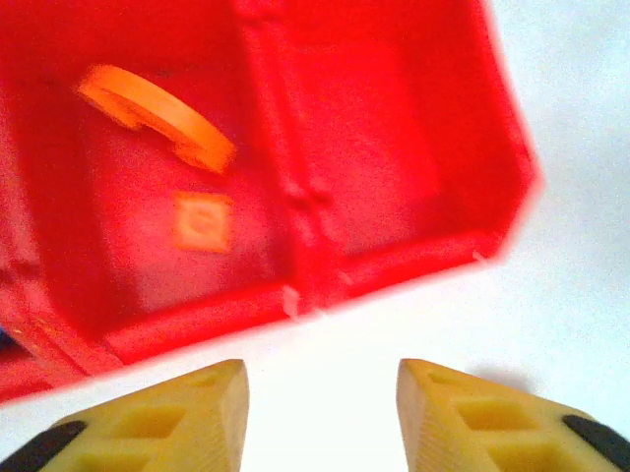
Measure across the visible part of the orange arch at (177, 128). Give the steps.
Physical span ≈ 9.2 cm
Edge pixels: (87, 75), (231, 159)
Span in pixels = √((231 - 87)² + (159 - 75)²) = 167 px
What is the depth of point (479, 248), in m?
0.23
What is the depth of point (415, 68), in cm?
25.6
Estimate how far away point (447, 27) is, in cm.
22.0
